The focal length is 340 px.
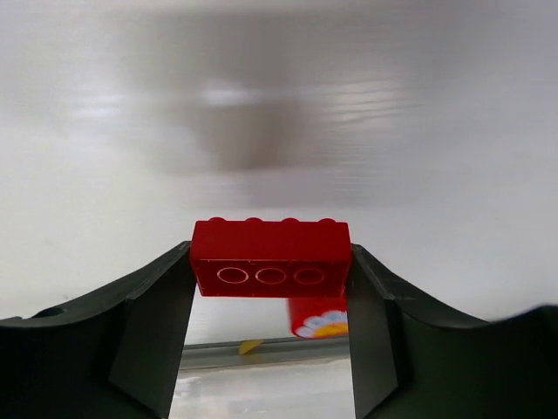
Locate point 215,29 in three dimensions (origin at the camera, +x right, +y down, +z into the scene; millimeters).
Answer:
(-25, -72, 134)

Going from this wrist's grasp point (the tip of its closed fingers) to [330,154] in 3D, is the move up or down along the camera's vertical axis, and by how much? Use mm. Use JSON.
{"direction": "up", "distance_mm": 48}

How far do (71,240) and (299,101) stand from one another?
159mm

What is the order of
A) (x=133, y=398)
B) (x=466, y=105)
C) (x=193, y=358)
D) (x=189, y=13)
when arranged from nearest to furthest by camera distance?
(x=133, y=398)
(x=189, y=13)
(x=466, y=105)
(x=193, y=358)

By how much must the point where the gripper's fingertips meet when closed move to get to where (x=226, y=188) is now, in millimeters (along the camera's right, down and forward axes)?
(-23, -30, 41)

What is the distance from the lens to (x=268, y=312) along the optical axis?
284 mm

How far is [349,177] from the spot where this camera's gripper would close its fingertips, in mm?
73

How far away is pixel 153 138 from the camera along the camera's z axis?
16.5cm

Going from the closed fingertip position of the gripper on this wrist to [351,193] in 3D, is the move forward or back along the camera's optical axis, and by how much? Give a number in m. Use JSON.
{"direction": "forward", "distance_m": 0.052}

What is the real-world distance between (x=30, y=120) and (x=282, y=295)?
0.452ft

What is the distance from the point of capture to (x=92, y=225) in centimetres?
19.9

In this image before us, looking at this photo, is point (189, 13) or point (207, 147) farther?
point (207, 147)

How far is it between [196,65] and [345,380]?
367mm

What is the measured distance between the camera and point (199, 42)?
137mm

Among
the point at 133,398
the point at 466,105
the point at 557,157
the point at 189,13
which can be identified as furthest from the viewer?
the point at 557,157

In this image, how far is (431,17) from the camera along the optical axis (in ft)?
0.457

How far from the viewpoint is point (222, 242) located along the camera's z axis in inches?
5.38

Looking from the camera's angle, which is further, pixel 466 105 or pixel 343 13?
pixel 466 105

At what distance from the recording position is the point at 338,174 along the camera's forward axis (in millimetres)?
191

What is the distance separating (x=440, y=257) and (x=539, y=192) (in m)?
0.076

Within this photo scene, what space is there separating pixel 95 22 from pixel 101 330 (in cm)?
11.7

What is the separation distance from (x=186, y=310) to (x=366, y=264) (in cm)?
7.0

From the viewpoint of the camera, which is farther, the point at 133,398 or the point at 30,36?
the point at 30,36

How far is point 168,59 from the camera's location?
0.141 m

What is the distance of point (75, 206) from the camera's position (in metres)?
0.188

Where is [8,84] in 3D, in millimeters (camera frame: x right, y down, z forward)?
(-113, -53, 141)

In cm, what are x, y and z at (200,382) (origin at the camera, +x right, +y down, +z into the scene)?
(-8.0, 17.5, 35.0)
